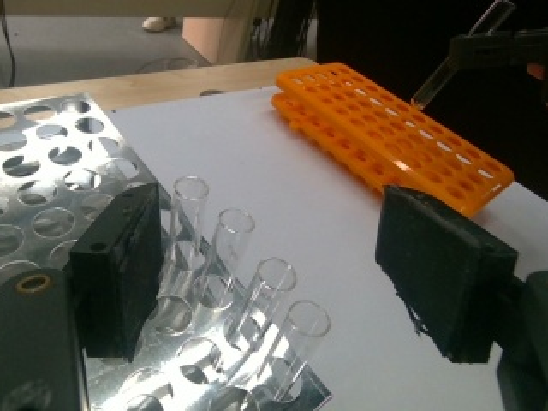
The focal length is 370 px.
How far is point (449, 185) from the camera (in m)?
0.33
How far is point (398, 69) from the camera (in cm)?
117.2
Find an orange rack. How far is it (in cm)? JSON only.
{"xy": [394, 148], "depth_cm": 35.9}
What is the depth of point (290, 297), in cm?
26.8
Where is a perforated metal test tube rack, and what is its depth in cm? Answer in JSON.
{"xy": [35, 161], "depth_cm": 20.6}
